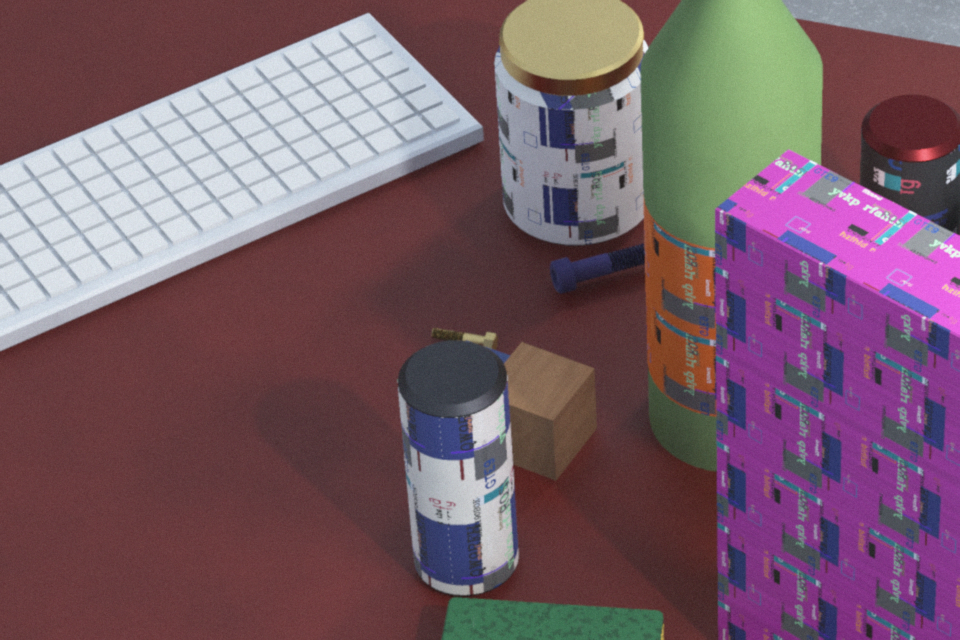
Could you estimate how far the jar @ x=571, y=119 is from the camera, in meters? Round it.
=> about 1.9 meters
Estimate how far from the lens the cube @ x=549, y=409 is. (Unit: meters) Round it.
=> about 1.8 meters
Along the viewing direction, how far away is the point at x=842, y=500, in meters? Round it.
=> about 1.6 meters
Please tell me the depth of the point at x=893, y=347 as seen from the camera. (Unit: meters) Round it.
=> about 1.5 meters
Give the depth of the can @ x=459, y=467 relative to the camera. (Unit: meters) Round it.
=> about 1.7 meters
the depth at the bolt @ x=484, y=340, in meters? Round it.
=> about 1.9 meters
Judging by depth only, is the point at x=457, y=32 nearer to the viewer than the point at x=458, y=391? Reply YES or NO.
=> NO
whats closer to the camera the point at x=647, y=26 or the point at x=913, y=432
=> the point at x=913, y=432
